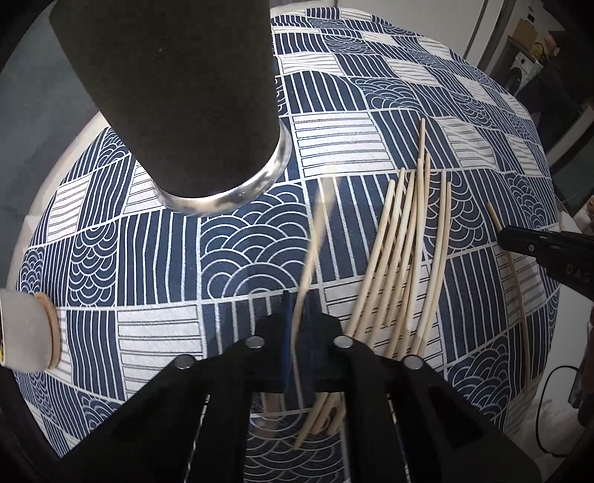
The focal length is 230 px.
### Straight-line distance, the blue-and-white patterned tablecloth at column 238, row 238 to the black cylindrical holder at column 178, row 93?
approx. 0.09m

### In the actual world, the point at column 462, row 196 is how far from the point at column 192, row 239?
approx. 0.22m

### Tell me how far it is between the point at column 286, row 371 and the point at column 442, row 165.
approx. 0.20m

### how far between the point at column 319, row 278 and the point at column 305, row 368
approx. 0.05m

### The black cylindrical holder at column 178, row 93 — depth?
approx. 0.07m

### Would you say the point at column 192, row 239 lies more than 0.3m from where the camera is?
no

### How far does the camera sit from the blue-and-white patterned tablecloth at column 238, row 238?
approx. 0.14m

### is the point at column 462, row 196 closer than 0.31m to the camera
yes

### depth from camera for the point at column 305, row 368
approx. 0.12m

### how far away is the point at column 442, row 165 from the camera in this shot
approx. 0.17m

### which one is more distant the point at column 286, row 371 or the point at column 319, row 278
the point at column 319, row 278

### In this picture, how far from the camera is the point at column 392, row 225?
approx. 0.14m

